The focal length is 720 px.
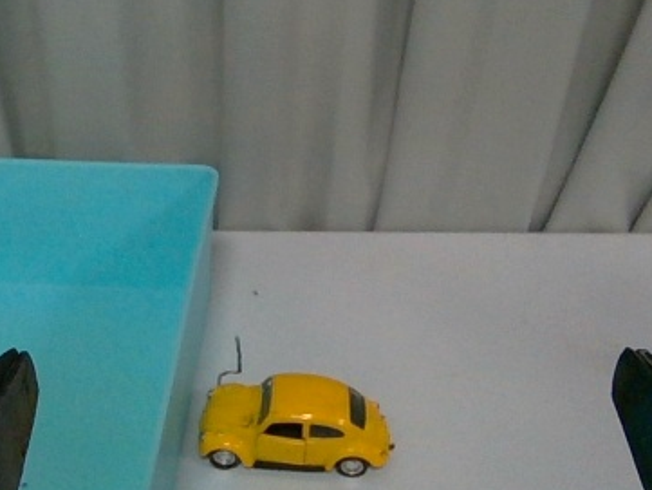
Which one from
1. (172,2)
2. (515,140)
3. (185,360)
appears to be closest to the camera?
(185,360)

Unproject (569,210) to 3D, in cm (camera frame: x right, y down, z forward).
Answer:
(19.9, -2.9, 61.7)

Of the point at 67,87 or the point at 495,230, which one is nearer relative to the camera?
the point at 67,87

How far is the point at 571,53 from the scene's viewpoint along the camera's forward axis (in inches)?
20.18

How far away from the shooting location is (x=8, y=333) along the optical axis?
0.470 meters

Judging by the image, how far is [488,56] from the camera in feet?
1.661

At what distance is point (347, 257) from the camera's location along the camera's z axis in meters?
0.576

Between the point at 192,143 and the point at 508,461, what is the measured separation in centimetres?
30.7

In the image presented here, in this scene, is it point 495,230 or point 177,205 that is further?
point 495,230

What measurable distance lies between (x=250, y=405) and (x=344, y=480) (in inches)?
2.57

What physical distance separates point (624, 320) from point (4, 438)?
1.702 feet

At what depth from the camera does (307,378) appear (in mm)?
408

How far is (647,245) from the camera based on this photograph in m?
0.627

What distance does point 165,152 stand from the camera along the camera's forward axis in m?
0.541

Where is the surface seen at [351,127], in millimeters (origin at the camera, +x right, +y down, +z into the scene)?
(18, -88, 543)

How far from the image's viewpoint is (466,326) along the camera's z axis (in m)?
0.521

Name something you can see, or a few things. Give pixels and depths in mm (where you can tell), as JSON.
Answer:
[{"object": "yellow beetle toy", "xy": [298, 424], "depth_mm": 385}, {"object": "white table", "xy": [521, 358], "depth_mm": 499}, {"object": "open turquoise bin", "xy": [35, 237]}]

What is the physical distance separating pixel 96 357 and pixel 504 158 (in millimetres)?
336
